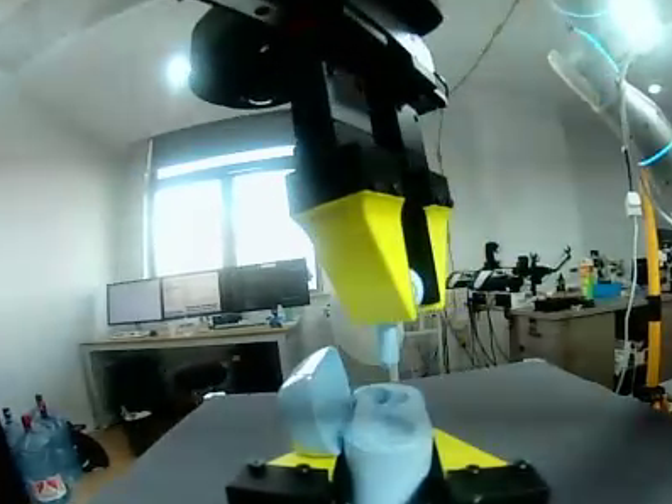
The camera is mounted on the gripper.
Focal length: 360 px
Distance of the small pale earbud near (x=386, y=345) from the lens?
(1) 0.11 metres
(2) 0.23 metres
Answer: 1
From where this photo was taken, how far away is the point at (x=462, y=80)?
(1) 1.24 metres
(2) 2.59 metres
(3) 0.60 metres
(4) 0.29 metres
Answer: 2
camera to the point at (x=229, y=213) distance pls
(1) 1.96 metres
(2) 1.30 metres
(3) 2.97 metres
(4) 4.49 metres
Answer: 3
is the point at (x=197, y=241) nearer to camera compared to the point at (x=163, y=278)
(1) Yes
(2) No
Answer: 2
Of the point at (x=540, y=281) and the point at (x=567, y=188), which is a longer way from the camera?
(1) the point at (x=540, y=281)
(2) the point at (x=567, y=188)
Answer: 2
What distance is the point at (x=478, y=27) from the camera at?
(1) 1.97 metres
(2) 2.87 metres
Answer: 1
